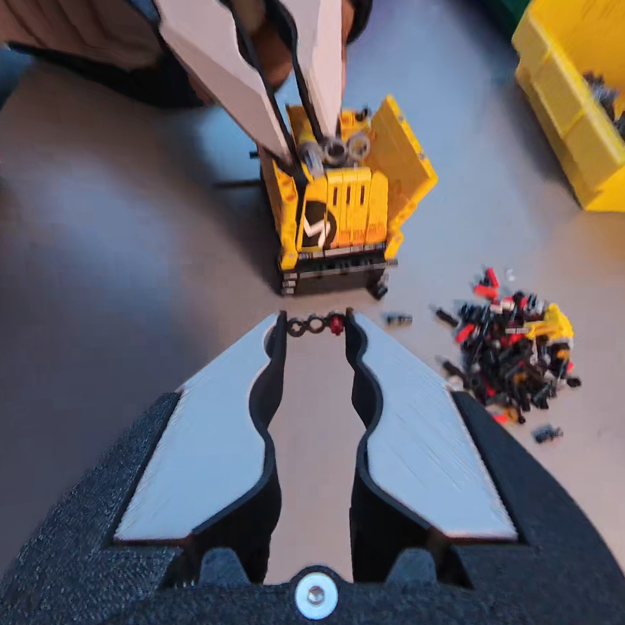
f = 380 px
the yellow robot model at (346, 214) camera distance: 210 mm.
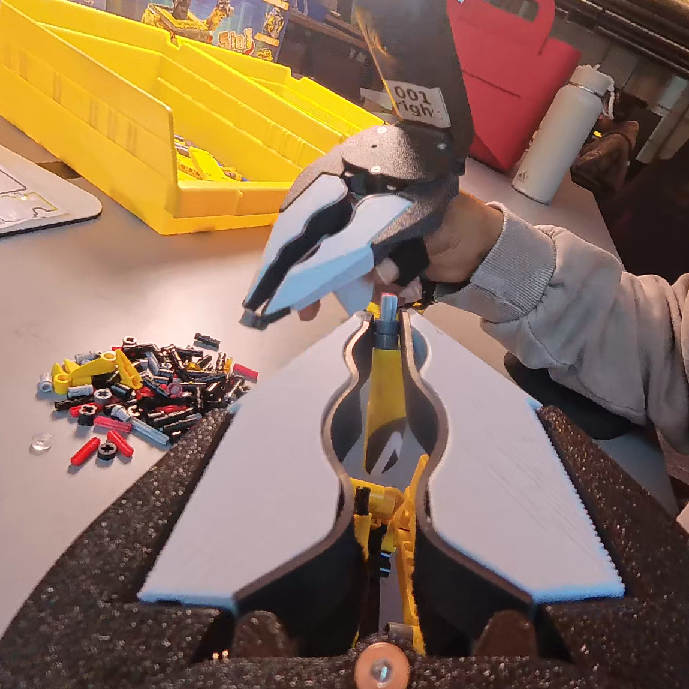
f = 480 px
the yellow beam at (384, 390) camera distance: 143 mm.
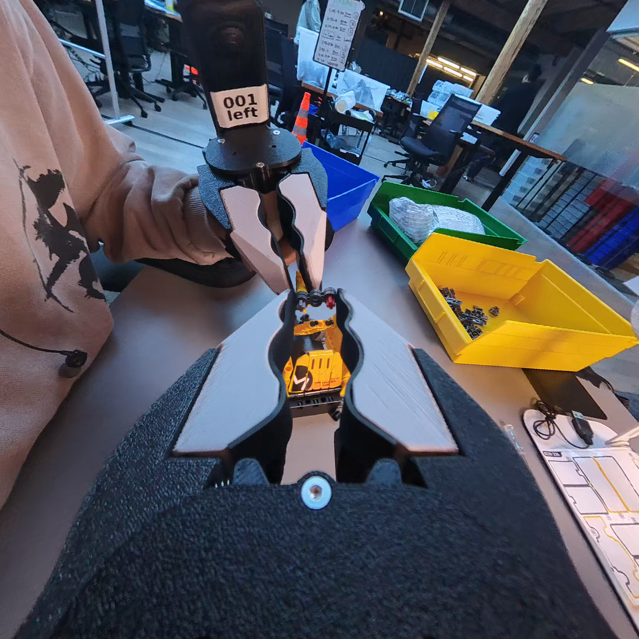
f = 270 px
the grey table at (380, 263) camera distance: 548 mm.
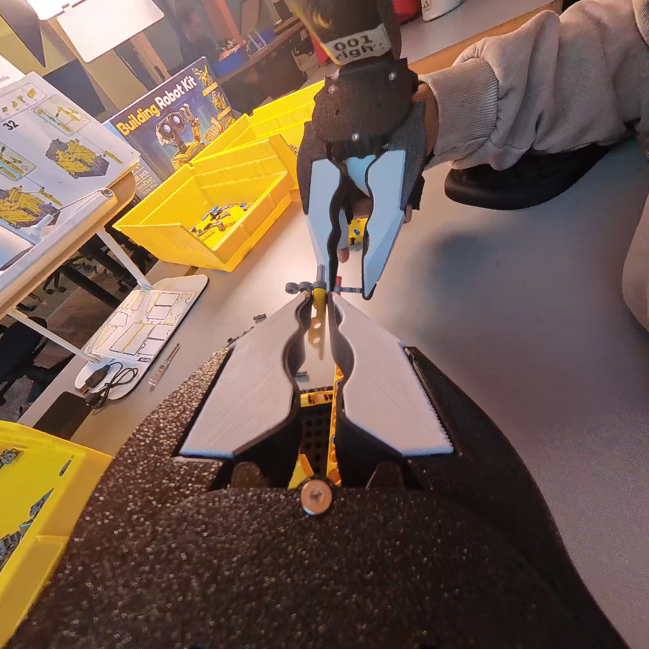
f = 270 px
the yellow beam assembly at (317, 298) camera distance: 145 mm.
